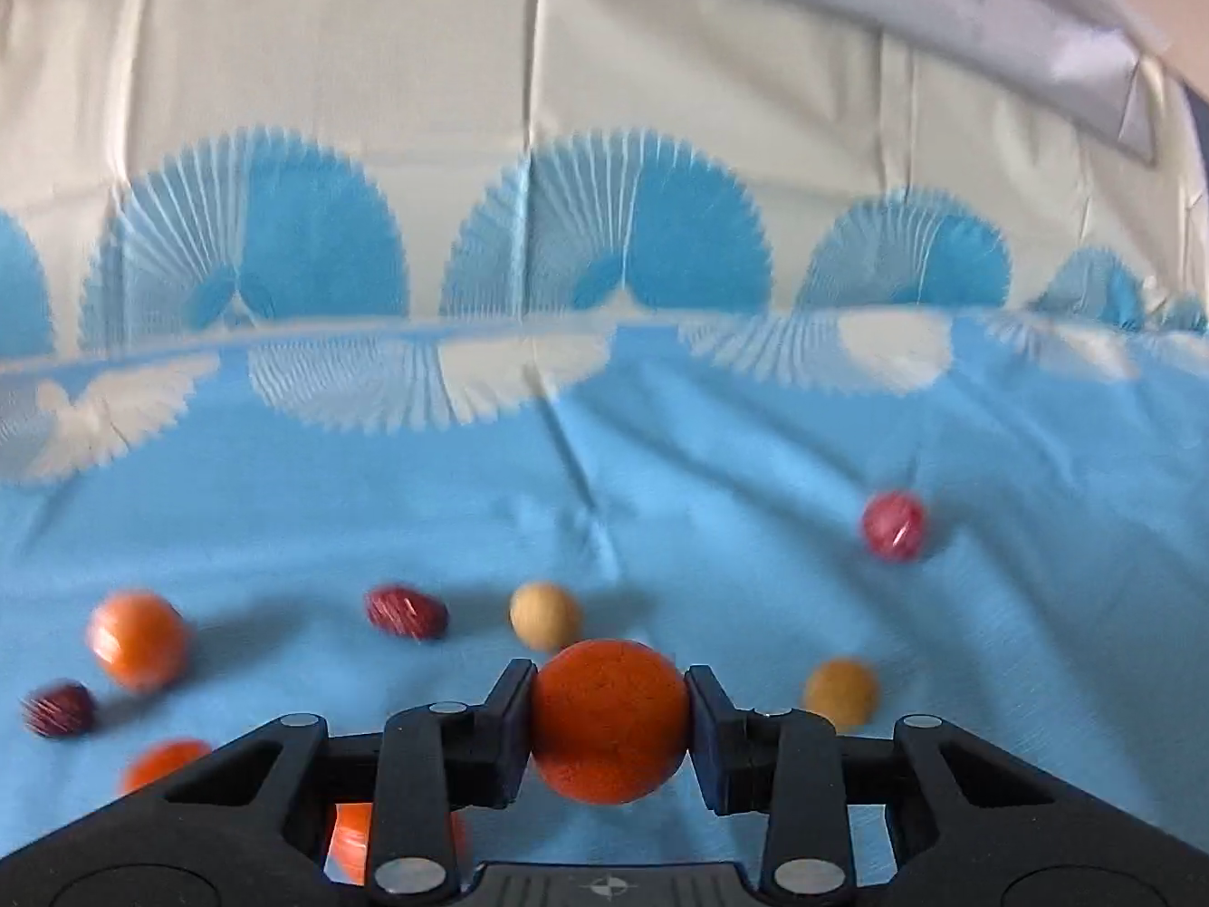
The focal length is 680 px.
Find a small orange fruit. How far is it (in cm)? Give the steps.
Location: (609, 704)
Edge pixels: (610, 641), (610, 804)
Span in pixels = 804 − 641 = 163 px
Actual span ≈ 3.1 cm
Distance from the camera = focal length × actual span ÷ span in pixels = 680 × 3.1 ÷ 163 = 12.9 cm
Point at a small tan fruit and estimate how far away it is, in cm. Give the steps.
Location: (544, 614)
Edge pixels: (514, 631), (576, 600)
Span in pixels = √((576 − 514)² + (631 − 600)²) = 69 px
Actual span ≈ 2.5 cm
Distance from the camera = focal length × actual span ÷ span in pixels = 680 × 2.5 ÷ 69 = 24.6 cm
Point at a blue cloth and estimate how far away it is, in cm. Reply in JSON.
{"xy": [1123, 602], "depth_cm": 26.3}
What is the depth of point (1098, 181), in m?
0.574
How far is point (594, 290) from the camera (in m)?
0.507
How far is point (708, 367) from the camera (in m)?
0.447
